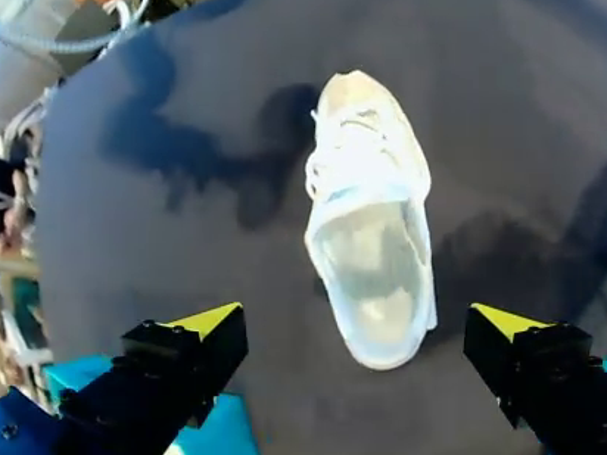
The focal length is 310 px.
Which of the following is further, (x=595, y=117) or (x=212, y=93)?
(x=212, y=93)

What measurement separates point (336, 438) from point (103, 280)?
1.505 ft

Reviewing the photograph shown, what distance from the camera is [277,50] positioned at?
0.38 m

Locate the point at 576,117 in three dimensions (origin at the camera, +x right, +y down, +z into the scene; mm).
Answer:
(321, -125, 246)

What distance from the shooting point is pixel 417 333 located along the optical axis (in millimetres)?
223

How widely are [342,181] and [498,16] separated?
33.9 centimetres

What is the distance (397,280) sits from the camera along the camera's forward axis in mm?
234

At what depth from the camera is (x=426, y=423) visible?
30.0cm

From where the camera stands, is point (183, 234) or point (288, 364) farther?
point (183, 234)

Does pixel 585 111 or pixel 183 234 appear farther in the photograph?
pixel 183 234

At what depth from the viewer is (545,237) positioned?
26.3 cm

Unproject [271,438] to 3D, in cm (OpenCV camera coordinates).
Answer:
(-5.8, 29.7, 36.7)

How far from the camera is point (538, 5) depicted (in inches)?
10.06

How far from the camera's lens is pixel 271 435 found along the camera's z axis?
36.7 centimetres

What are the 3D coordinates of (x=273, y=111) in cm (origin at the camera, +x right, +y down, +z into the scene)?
(-4.2, -14.5, 37.6)

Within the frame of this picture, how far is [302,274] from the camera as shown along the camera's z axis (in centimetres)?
35.5

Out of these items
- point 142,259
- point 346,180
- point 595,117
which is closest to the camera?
point 346,180

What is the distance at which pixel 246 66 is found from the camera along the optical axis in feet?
1.29

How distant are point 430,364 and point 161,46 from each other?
0.65m

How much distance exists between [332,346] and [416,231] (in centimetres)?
18.7

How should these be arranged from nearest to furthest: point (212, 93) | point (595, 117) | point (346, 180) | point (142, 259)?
point (346, 180) < point (595, 117) < point (212, 93) < point (142, 259)

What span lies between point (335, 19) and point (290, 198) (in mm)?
250

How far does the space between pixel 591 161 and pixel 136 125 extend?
2.221 ft
